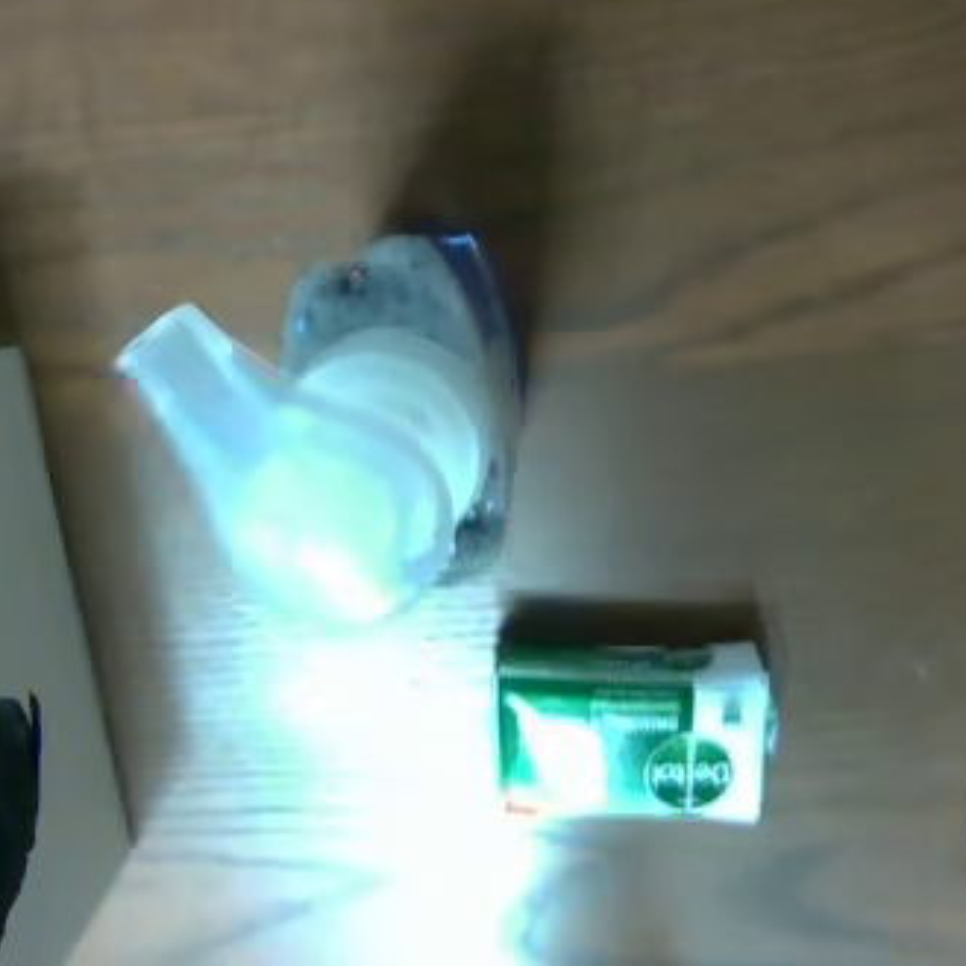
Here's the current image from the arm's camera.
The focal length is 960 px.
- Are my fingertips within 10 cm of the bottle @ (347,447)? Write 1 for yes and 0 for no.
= 1
